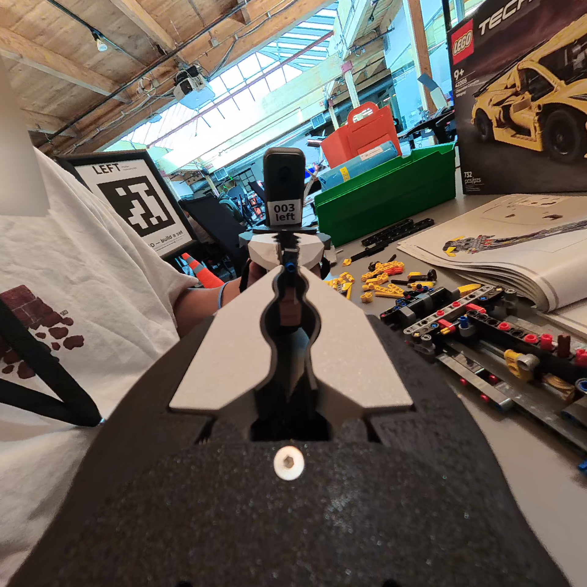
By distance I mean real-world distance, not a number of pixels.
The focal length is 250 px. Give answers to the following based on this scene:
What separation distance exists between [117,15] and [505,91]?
15.982 feet

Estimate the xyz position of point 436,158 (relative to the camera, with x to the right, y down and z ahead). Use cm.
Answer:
(27.0, -25.4, 46.5)

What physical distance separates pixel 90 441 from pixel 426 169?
62.2 centimetres

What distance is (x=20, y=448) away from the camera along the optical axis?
0.17 metres

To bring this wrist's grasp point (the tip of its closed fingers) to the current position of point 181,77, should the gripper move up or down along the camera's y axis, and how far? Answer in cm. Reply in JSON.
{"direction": "up", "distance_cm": 337.9}

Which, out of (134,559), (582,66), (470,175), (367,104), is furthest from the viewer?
(367,104)

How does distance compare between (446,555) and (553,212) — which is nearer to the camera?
(446,555)

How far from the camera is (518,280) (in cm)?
20.6

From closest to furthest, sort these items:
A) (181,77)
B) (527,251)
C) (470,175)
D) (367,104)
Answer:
(527,251), (470,175), (367,104), (181,77)

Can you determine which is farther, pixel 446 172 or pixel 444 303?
pixel 446 172

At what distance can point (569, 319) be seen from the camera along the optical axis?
0.600 feet

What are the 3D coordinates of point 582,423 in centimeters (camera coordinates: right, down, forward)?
(14.3, 6.4, 12.2)

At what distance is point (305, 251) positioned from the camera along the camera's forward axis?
0.18 m

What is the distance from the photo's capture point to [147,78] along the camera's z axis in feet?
13.18

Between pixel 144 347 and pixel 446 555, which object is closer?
pixel 446 555

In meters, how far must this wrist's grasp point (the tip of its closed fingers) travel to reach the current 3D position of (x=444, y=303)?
0.17

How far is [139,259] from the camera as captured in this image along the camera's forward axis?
38.5cm

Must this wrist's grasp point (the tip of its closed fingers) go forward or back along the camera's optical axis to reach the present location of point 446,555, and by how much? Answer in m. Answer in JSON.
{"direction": "back", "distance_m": 0.114}

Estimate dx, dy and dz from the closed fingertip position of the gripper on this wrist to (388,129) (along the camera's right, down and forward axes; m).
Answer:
(0.493, -0.835, 1.121)

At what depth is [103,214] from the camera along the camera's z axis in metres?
0.35

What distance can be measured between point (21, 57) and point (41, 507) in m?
4.66

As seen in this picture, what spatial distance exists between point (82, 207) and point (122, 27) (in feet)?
16.18

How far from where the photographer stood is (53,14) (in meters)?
2.74

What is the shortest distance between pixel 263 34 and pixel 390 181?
529.6 cm

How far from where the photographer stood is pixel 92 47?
3.31 m

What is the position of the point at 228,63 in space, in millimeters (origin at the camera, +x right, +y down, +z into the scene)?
(-1080, -3825, 4095)

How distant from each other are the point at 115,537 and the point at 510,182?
57.1cm
